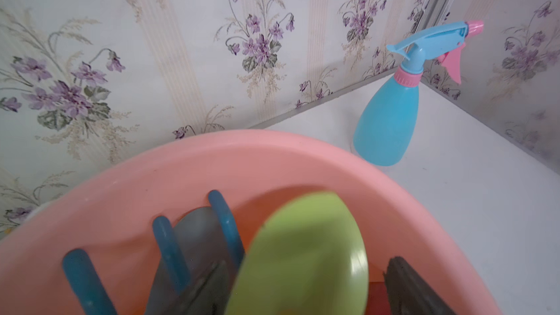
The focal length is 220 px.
Q1. From the wrist cam's point of view, where is the pink bucket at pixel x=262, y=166 relative to the gripper's aim, horizontally and vertically in metres?
A1. Left: 0.03 m and up: 0.01 m

Q2. How much more must the gripper move forward for its fingers to be level with the pink bucket in metres?
A2. 0.06 m

